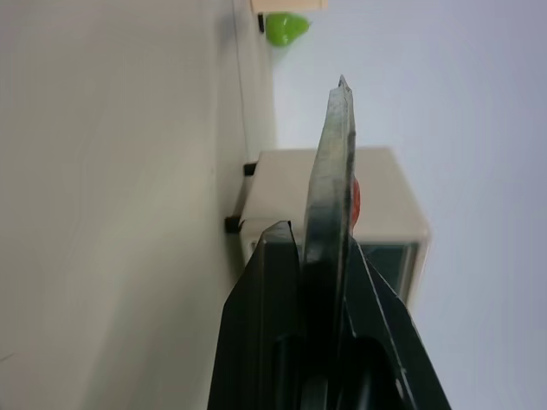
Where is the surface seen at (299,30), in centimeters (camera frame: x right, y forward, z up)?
(4.0, 53.0, 27.3)

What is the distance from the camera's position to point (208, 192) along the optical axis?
0.215 m

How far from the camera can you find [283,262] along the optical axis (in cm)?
6.9

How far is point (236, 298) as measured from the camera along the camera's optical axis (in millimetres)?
67

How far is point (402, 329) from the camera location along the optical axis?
62 mm

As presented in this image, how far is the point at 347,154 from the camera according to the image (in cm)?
6.6

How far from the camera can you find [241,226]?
0.236 metres

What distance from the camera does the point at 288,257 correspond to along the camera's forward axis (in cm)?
7.0

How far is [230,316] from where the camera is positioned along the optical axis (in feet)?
0.213

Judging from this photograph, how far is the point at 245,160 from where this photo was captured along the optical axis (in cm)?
33.0
